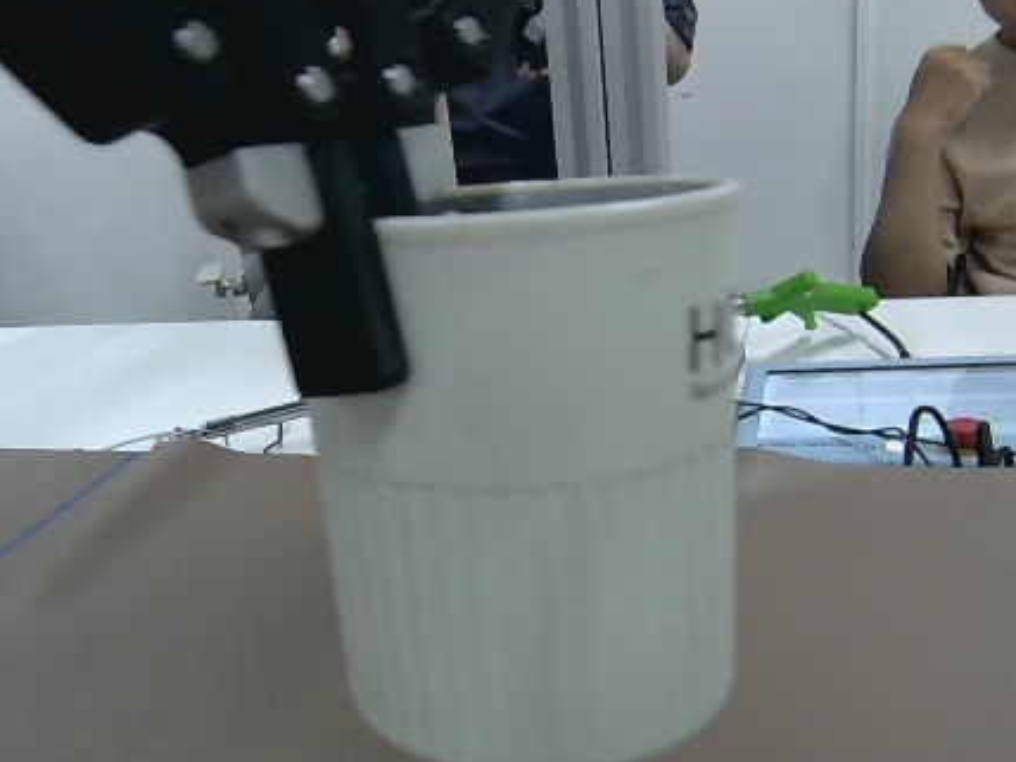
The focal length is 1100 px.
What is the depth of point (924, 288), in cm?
145.6
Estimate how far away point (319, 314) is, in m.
0.195
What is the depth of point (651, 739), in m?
0.227
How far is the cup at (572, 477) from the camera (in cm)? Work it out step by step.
Real span ≈ 8.4 cm
Endpoints: (321, 477), (732, 477)
Span in pixels = 732 - 321 = 411 px
Distance from the camera = focal length × real span / span in pixels = 1100 × 8.4 / 411 = 22.5 cm
